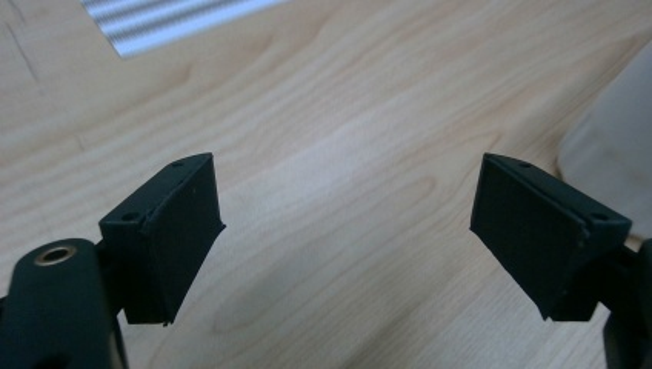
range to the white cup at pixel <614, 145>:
123 mm
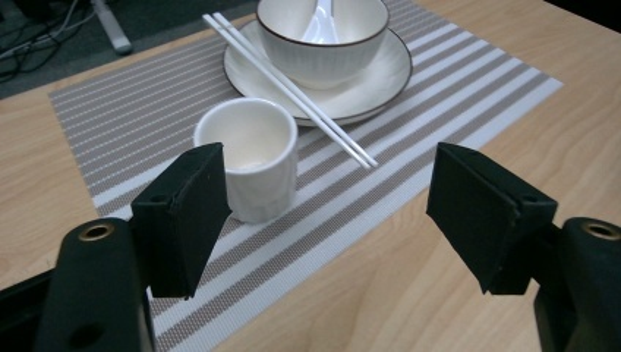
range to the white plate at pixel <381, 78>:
320 mm
